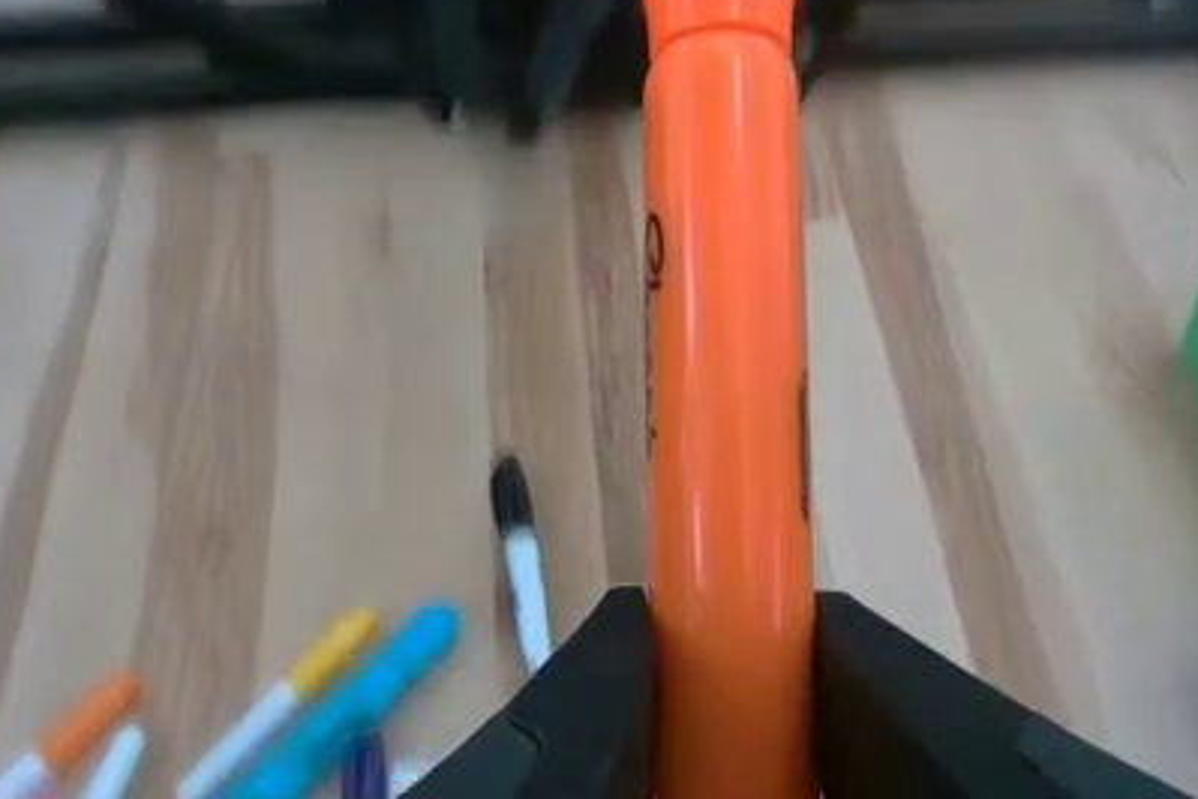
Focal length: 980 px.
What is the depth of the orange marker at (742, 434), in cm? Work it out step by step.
Actual size ≈ 1.5 cm
Edges: (649, 436), (802, 433)
Size in the image = sqrt((802 - 649)^2 + (436 - 433)^2) = 153 px
Depth = focal length * actual size / size in the image = 980 * 1.5 / 153 = 9.6 cm
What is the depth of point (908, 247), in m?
0.46
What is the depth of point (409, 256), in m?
0.46
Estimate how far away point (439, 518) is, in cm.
38.7
